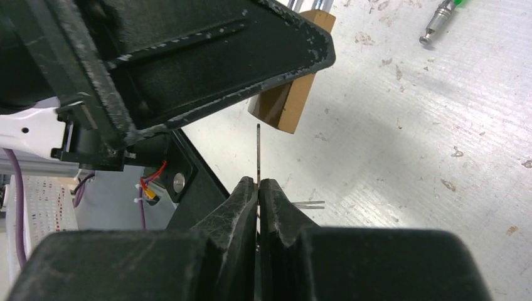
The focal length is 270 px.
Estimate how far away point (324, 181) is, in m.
0.26
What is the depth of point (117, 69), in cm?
8.0
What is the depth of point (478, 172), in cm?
18.4
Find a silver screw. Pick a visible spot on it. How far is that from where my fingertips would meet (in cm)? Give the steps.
Where the fingertips would meet: at (258, 183), depth ≈ 14.9 cm
Silver screw: at (178, 178), depth ≈ 41.5 cm
Ahead = object depth − fingertip depth = 41.5 − 14.9 = 26.6 cm
Right of the fingertips ≈ -12.7 cm
Down from the fingertips ≈ 2.5 cm
Total distance = √(ahead² + right² + down²) = √(26.6² + (-12.7)² + 2.5²) = 29.6 cm
